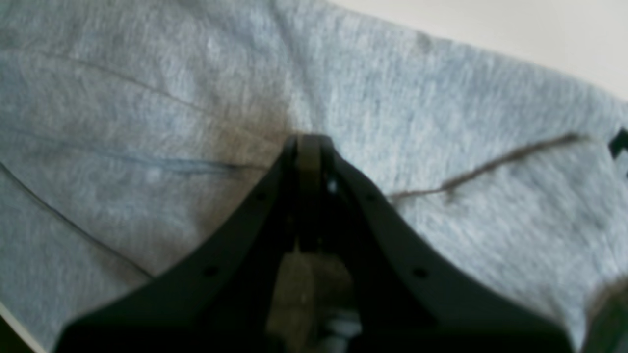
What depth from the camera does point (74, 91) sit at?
15.5cm

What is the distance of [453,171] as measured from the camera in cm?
13.0

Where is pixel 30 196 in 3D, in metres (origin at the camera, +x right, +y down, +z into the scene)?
(-0.180, 0.013, 0.167)

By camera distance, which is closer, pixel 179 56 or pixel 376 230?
pixel 376 230

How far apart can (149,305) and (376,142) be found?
113 mm

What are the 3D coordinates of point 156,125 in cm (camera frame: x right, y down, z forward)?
(-8.4, -2.7, 14.1)

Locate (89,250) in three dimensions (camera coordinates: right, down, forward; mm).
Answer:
(-134, 44, 158)

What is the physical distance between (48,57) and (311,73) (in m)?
0.158

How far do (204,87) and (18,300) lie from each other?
0.635 ft

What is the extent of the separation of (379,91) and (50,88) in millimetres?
191

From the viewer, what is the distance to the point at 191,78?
0.144 meters

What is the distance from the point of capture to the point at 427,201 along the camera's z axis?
127 millimetres

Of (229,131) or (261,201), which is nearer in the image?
(261,201)

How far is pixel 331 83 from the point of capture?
136mm

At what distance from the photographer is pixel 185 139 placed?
0.442 feet

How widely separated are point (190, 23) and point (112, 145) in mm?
82

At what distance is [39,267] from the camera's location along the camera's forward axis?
16.9cm

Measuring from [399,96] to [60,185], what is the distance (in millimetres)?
202

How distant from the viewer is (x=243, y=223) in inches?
2.88

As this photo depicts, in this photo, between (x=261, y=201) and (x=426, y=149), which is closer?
(x=261, y=201)

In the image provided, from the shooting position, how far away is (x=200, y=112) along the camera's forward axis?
136 millimetres
